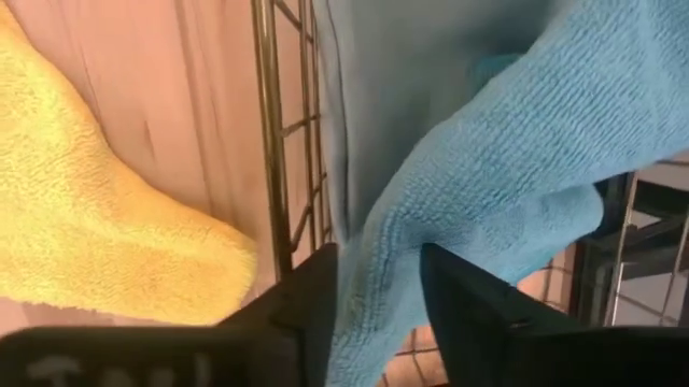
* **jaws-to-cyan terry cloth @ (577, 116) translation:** Right by 2.2 inches; up by 1.6 inches; forward by 0.3 inches
